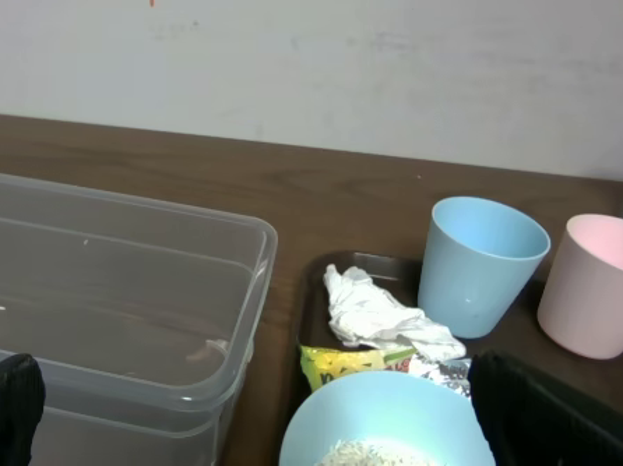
How far ahead along the tool axis is the blue plate at column 375, row 405 from the TCP? No need to be exact. Write numbers in words.

four inches

In the eye-in-hand camera, how far vertically is the blue plate at column 375, row 405 from the gripper's approach line? No need to be exact. Write numbers in words.

five inches down

Please find the distance between the blue cup at column 486, row 285 and the gripper's fingertips. No need to be exact. Write numbers in words.

ten inches

Side of the blue plate at column 375, row 405 with respect to the end effector: left or right?

right

